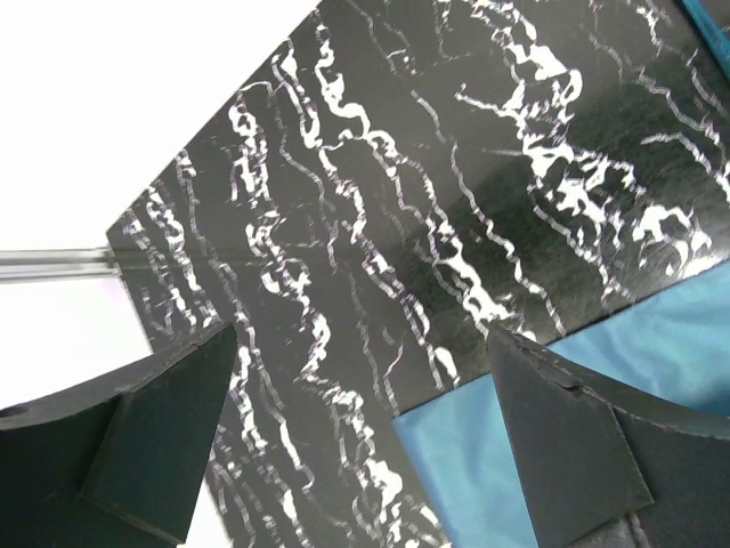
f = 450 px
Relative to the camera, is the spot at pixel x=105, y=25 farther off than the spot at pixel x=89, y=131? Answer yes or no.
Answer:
no
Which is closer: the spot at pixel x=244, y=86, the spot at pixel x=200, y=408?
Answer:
the spot at pixel x=200, y=408
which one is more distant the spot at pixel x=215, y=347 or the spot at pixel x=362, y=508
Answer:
the spot at pixel x=362, y=508
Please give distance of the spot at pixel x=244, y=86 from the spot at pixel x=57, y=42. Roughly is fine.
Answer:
approx. 7 inches
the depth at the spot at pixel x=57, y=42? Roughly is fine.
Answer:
approx. 13 inches
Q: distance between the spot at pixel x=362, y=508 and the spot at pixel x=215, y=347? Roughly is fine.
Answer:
approx. 14 inches
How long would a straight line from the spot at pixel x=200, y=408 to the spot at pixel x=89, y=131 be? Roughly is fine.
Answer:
approx. 16 inches
